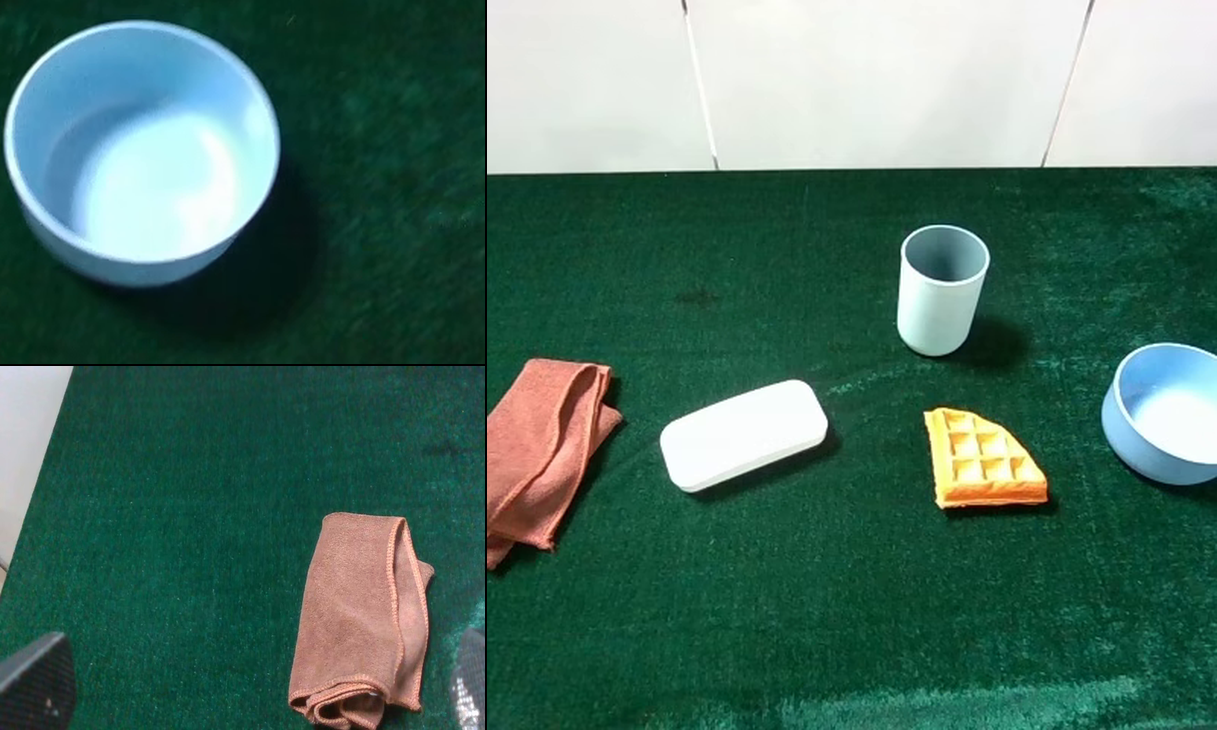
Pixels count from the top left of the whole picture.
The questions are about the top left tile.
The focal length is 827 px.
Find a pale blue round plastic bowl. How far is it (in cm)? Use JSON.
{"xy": [80, 247], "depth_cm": 32.0}
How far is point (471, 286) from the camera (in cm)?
38.5
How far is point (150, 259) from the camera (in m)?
0.319
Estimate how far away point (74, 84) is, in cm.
39.1
